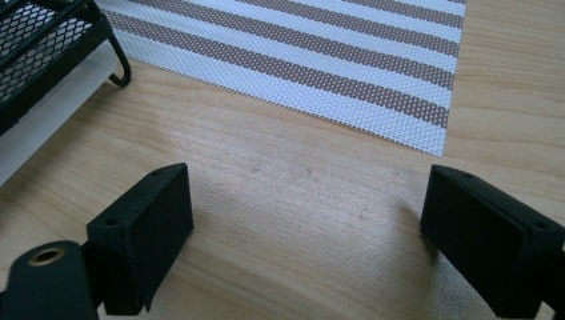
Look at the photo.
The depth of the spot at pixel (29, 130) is 10.0 centimetres.
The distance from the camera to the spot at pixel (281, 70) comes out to 13.6 centimetres.
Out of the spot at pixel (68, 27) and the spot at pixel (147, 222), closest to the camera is the spot at pixel (147, 222).
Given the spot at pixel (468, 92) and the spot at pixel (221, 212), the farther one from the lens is the spot at pixel (468, 92).
